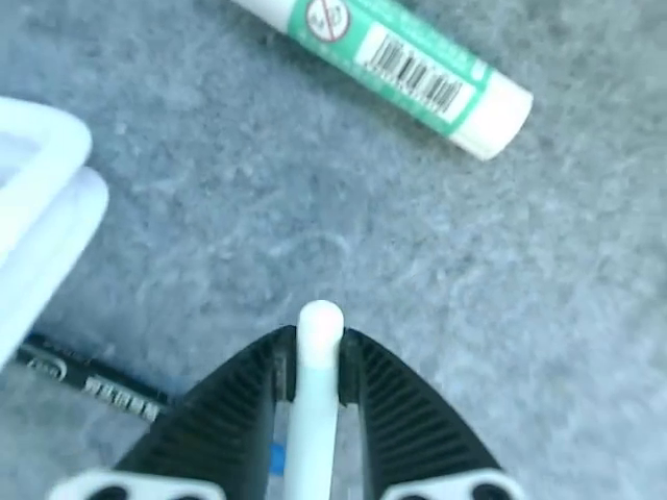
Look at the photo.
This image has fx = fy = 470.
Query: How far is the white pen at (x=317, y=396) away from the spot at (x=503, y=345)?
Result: 2.6 in.
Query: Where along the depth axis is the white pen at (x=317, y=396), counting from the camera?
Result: 4.9 in.
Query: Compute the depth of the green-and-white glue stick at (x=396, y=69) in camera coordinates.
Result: 4.4 in.
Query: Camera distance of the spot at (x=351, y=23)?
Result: 4.3 in.
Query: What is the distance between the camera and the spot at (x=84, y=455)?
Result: 6.7 in.
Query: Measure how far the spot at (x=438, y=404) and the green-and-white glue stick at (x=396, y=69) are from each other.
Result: 3.0 in.
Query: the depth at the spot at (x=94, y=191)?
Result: 5.2 in.
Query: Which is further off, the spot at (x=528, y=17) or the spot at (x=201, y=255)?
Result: The spot at (x=201, y=255).
